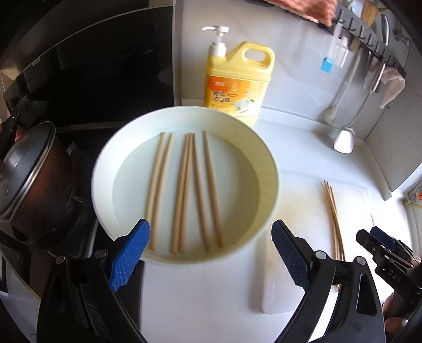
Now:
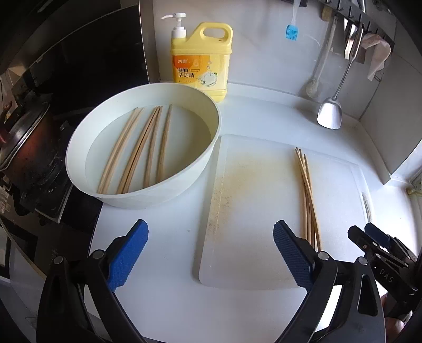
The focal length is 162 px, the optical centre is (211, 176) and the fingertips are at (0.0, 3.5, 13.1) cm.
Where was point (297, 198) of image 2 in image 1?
[329, 229]
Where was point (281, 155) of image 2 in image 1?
[314, 189]
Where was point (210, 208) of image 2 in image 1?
[266, 250]
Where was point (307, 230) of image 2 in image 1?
[336, 255]
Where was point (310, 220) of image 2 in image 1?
[338, 246]
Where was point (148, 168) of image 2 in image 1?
[201, 212]
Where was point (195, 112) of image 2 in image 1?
[233, 143]
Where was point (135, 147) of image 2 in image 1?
[180, 183]
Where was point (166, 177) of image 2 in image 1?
[223, 224]
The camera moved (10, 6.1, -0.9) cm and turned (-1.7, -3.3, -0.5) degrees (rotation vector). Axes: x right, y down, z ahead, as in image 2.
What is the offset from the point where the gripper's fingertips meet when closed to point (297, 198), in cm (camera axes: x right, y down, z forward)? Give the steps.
In image 1: (329, 229)
Lens distortion: too large to triangulate
Estimated depth ≈ 24.5 cm
Right of the camera ≈ 14.6 cm
Down from the camera ≈ 3.6 cm
Offset = (right, down, depth) - fingertips = (14.6, 3.6, 24.5) - (0.0, 3.5, 13.1) = (14.6, 0.1, 11.4) cm
Between the fingers? no
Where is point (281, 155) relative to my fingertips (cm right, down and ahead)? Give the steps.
In image 1: (314, 189)
Lens distortion: too large to triangulate
Estimated depth ≈ 29.5 cm
Right of the camera ≈ 13.9 cm
Down from the camera ≈ -4.1 cm
Offset = (right, down, depth) - fingertips = (13.9, -4.1, 29.5) - (0.0, 3.5, 13.1) = (13.9, -7.6, 16.4) cm
Between the fingers? no
